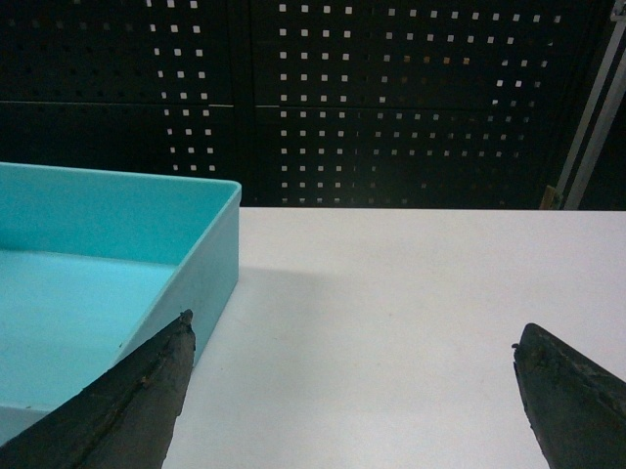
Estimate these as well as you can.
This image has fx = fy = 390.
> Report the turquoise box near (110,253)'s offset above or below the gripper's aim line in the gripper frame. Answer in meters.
Down by 0.145 m.
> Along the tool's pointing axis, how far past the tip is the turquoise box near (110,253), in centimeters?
26.9 cm.
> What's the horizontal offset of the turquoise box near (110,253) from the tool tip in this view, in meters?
Left by 0.234 m.
